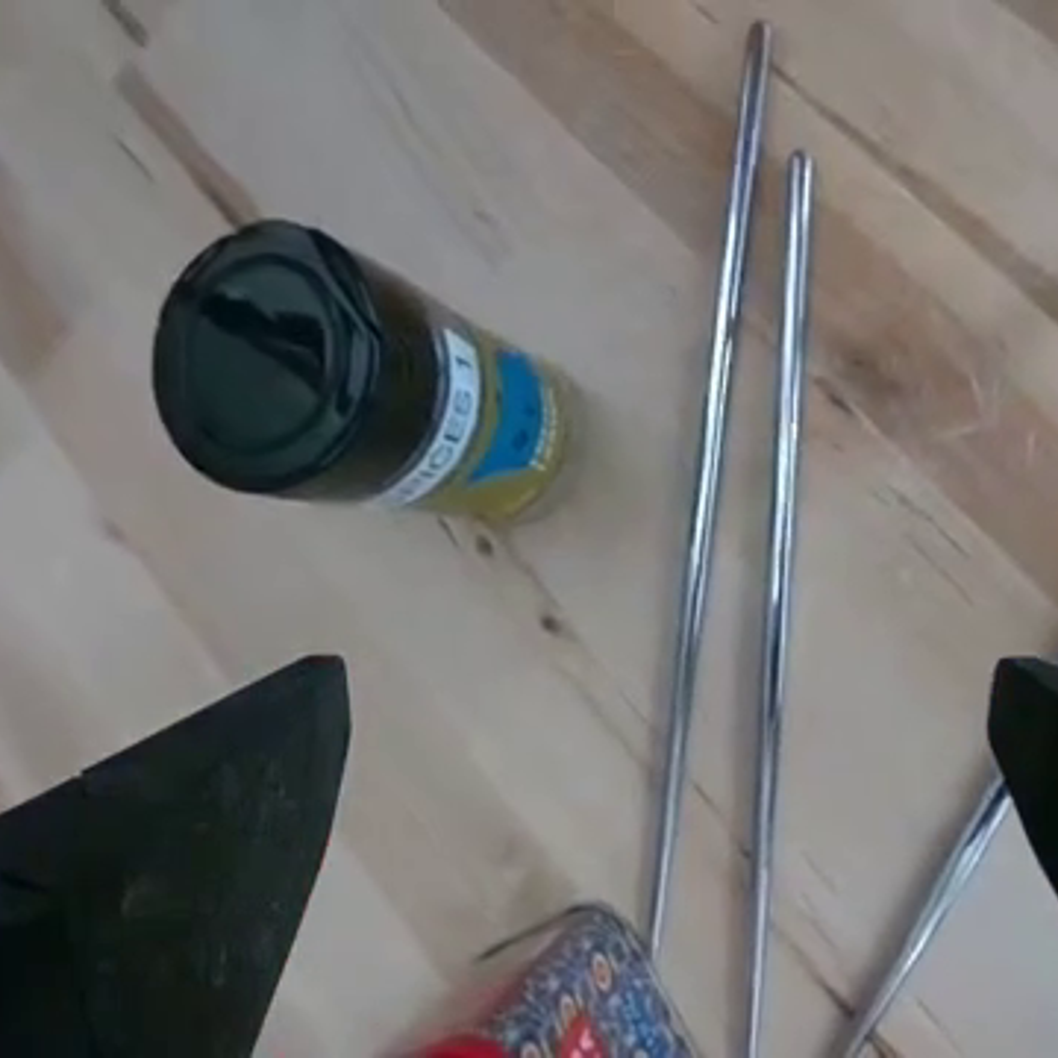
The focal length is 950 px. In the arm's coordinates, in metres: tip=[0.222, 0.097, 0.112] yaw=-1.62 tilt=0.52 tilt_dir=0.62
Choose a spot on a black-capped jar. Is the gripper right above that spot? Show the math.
Black-capped jar: at (348, 386)
Where the gripper would land: (806, 633)
Error right in the image ≈ -0.058 m
Error up in the image ≈ 0.043 m
Image right, in the arm's axes = (cos(yaw), sin(yaw)) = (cos(-1.62), sin(-1.62)) = (-0.049, -0.999)
Image up, in the arm's axes = (-sin(yaw), cos(yaw)) = (0.999, -0.049)
Move = error right × image right + error up × image up = -0.058 × (-0.049, -0.999) + 0.043 × (0.999, -0.049) = (0.046, 0.056) m
Goal = tip + move = (0.222, 0.097) + (0.046, 0.056) = (0.268, 0.153) m
Length of the move = √(0.046² + 0.056²) = 0.072 m
Lined up (within 0.02 m)? 0.072 ≥ 0.02, so no
